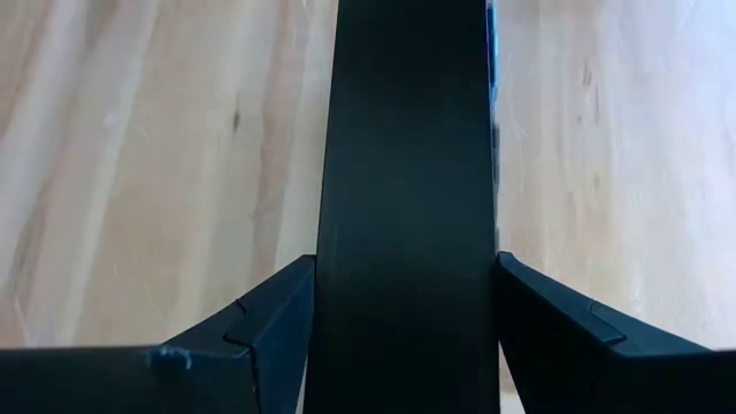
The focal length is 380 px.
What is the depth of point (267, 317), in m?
0.065
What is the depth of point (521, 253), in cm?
17.3
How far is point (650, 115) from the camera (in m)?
0.190
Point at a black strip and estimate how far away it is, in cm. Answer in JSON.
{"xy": [405, 358], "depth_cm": 8.5}
